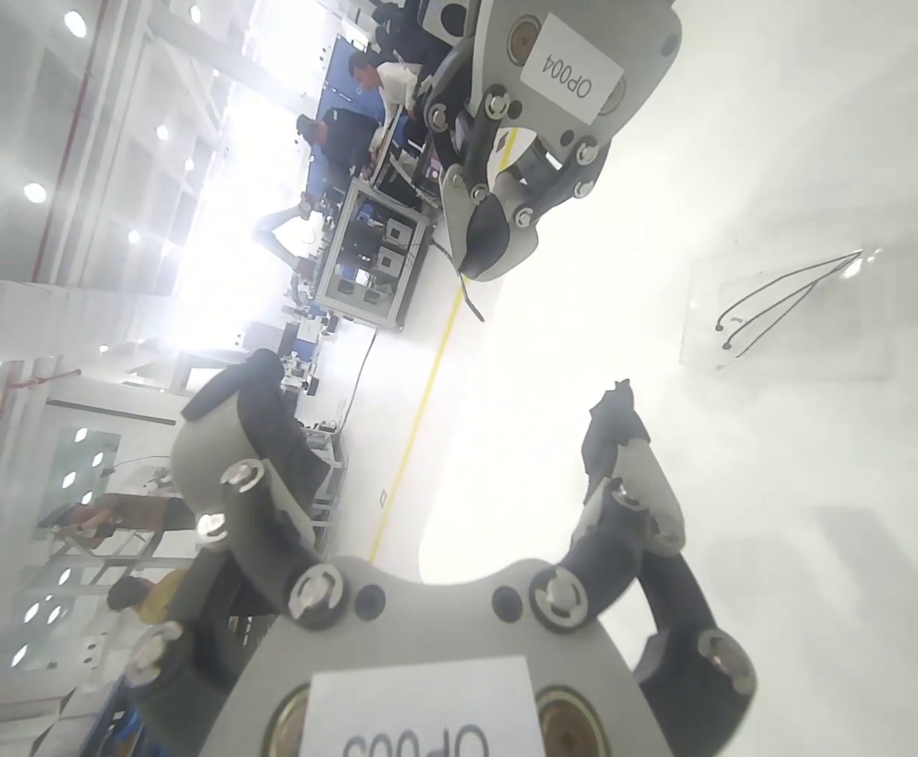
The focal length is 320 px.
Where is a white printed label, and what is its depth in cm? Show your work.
Location: (565, 69)
Edge pixels: (534, 46), (610, 96)
Size in the image = √((610 - 534)² + (96 - 46)²) = 91 px
Physical size ≈ 3.4 cm
Depth = focal length × physical size / size in the image = 320 × 3.4 / 91 = 12.0 cm
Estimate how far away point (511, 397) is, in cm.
49.9
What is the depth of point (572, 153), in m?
0.133
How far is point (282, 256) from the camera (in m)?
3.379
